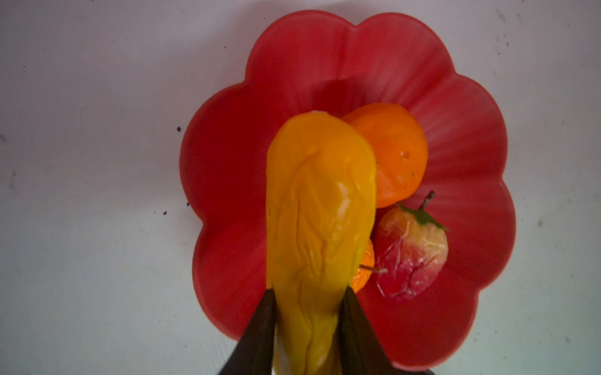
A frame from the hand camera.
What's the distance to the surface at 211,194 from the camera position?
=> 139 mm
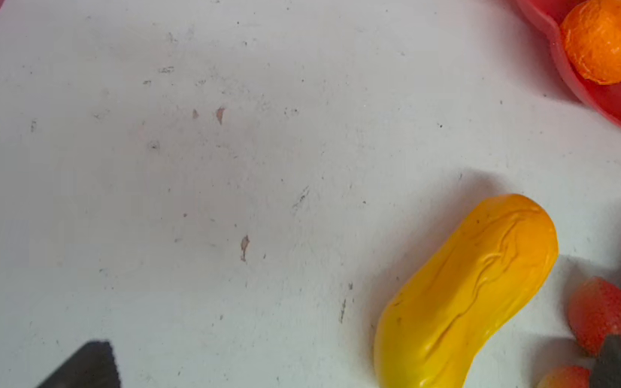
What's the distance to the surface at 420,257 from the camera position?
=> 276 mm
